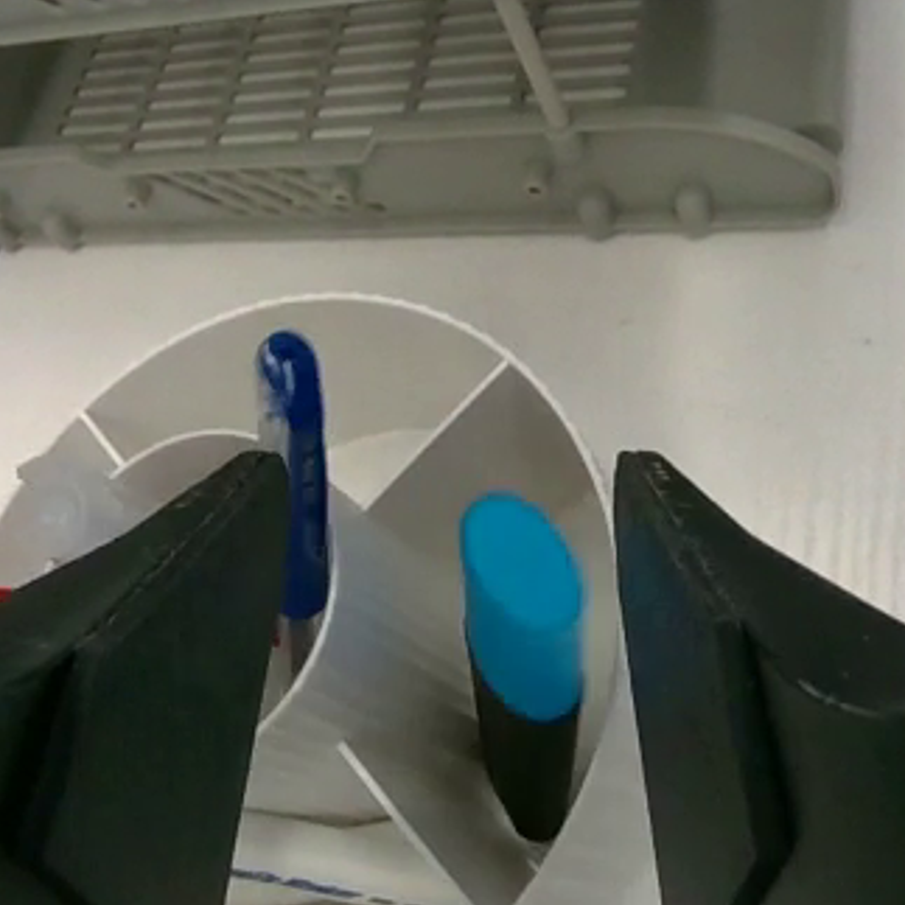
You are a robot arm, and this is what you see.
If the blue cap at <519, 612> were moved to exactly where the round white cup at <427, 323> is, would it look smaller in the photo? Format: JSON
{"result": "yes"}
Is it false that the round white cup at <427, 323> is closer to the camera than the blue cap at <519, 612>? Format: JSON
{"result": "yes"}
